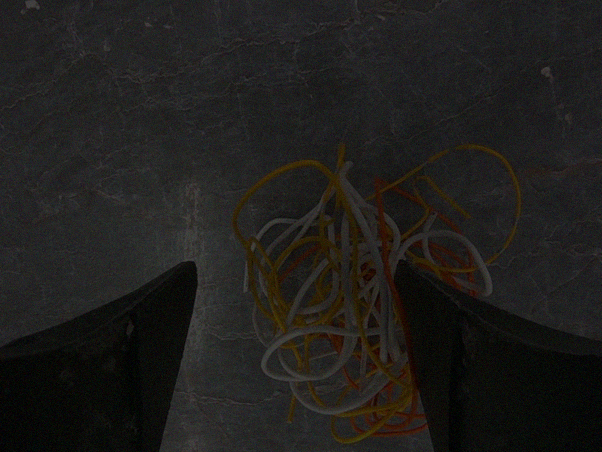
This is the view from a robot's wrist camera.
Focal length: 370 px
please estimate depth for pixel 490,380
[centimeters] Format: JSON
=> {"result_cm": 7.8}
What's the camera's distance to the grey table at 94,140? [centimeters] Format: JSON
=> {"result_cm": 19.9}
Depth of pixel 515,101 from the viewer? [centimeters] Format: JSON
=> {"result_cm": 18.1}
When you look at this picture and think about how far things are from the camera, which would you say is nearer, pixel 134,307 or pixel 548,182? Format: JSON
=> {"result": "pixel 134,307"}
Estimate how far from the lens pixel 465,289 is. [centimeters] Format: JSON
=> {"result_cm": 18.9}
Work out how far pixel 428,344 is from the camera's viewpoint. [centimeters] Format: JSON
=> {"result_cm": 11.4}
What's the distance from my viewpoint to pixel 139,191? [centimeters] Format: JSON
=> {"result_cm": 20.0}
